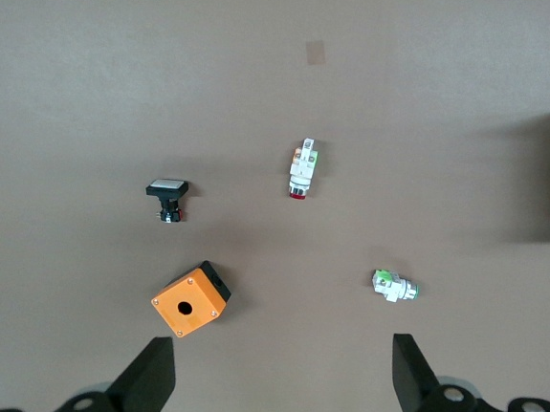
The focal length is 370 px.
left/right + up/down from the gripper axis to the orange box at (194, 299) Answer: 15.3 centimetres left / 10.5 centimetres down.
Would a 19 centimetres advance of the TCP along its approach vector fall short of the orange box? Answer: Yes.
